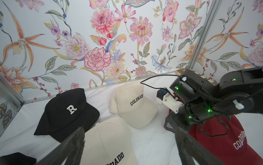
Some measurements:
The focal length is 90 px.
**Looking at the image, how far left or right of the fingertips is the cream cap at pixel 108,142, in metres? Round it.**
left 0.06 metres

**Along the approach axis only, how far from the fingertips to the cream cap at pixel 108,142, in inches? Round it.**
about 3 inches

